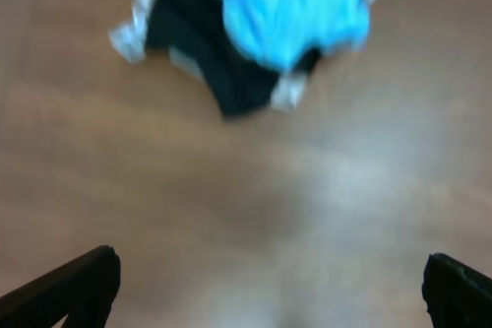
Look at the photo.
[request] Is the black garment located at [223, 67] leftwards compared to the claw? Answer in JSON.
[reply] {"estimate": true}
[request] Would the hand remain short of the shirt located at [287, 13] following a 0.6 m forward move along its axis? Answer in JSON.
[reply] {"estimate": false}
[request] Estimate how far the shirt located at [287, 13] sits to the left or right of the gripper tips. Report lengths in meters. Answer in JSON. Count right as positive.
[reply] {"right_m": 0.015}
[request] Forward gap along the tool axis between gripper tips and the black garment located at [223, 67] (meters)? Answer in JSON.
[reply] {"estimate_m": 0.307}
